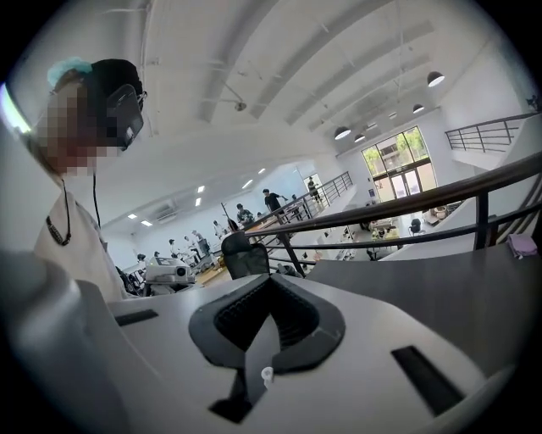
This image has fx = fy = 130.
200 centimetres: is the spot at (x=238, y=238) farther than that from the camera?
Answer:
no
30 centimetres: is the spot at (x=379, y=205) farther than that from the camera?
Answer:
yes
80 centimetres: is the black chair seen at (x=245, y=254) farther than that from the camera?
Answer:
yes
100 centimetres: is the spot at (x=384, y=242) farther than that from the camera?
Answer:
no
110 centimetres: is the spot at (x=224, y=144) farther than that from the camera?
Answer:
yes
200 centimetres: is the spot at (x=267, y=269) farther than that from the camera?
Answer:
no
How far is the spot at (x=351, y=297) from me, looking through this camera? (in centimetres) Tell me briefly.
Answer:
Maybe 6.7 centimetres.
